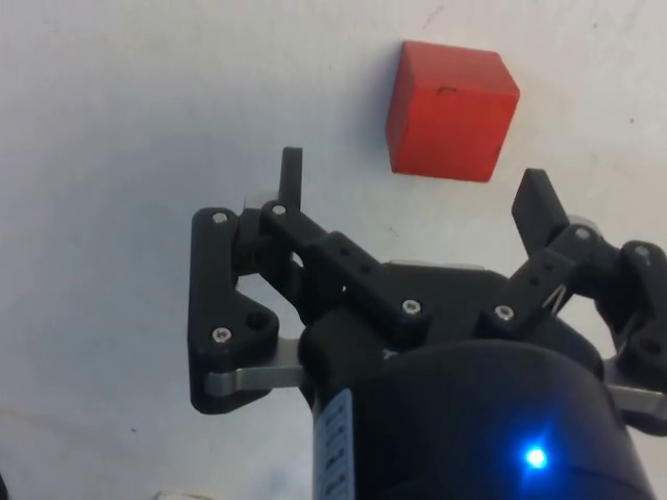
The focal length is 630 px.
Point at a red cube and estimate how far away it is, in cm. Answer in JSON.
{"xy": [454, 99], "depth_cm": 28.8}
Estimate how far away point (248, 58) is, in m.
0.33
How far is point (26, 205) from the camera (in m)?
0.38
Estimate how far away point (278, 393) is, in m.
0.49
